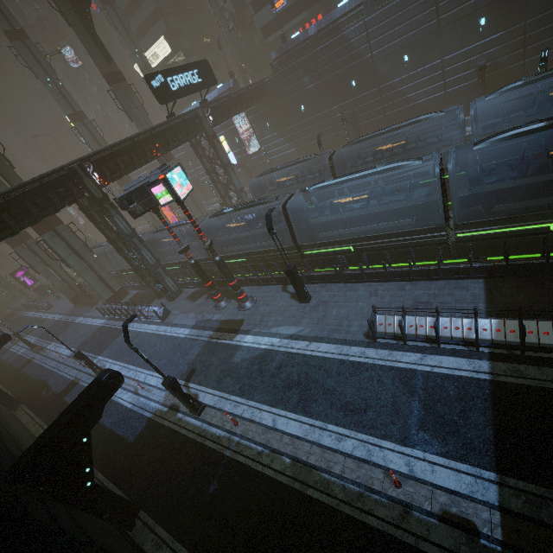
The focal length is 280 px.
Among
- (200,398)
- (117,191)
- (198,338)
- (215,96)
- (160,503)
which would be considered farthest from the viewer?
(117,191)

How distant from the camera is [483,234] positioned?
12.4m

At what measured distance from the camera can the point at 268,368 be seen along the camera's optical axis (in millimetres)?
13453

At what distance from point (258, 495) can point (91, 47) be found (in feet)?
133

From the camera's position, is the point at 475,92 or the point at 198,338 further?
the point at 475,92

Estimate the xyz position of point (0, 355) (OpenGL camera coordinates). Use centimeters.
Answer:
(-3298, -944, -3303)

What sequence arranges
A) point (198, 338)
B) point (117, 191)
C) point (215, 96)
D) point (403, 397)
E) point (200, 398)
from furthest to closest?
1. point (117, 191)
2. point (215, 96)
3. point (198, 338)
4. point (200, 398)
5. point (403, 397)

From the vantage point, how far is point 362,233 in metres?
16.8

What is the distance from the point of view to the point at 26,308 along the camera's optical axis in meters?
46.1

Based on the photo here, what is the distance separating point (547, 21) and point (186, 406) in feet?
127

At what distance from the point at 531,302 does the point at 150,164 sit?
59.2 meters

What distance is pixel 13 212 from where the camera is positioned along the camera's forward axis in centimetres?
1569

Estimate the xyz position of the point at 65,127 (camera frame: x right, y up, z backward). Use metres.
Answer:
(-57.45, 40.53, -75.19)

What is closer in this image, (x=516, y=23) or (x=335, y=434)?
(x=335, y=434)

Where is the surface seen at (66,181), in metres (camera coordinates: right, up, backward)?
(-13.48, 6.12, -17.72)

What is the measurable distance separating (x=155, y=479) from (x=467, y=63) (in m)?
39.4

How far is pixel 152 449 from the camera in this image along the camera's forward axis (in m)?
12.6

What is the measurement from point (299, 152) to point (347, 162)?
810 centimetres

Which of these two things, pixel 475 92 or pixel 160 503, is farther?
pixel 475 92

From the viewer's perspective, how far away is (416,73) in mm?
28078

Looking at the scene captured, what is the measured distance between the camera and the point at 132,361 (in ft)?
63.2

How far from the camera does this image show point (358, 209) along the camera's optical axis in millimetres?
15727

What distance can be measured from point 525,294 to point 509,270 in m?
1.18
